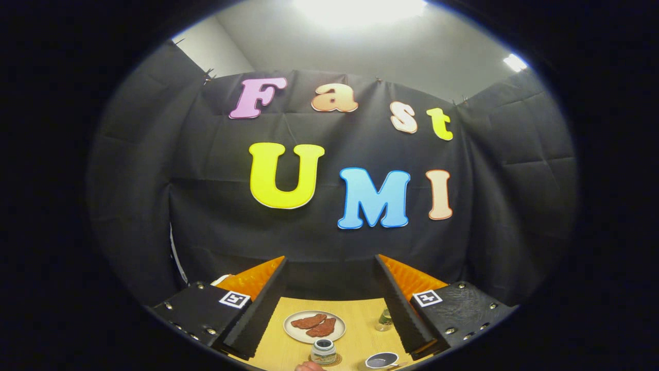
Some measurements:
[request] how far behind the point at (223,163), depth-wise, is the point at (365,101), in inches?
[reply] approximately 6.6 inches
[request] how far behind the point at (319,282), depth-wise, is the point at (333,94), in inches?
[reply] approximately 4.6 inches
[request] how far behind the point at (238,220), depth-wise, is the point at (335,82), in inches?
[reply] approximately 6.2 inches
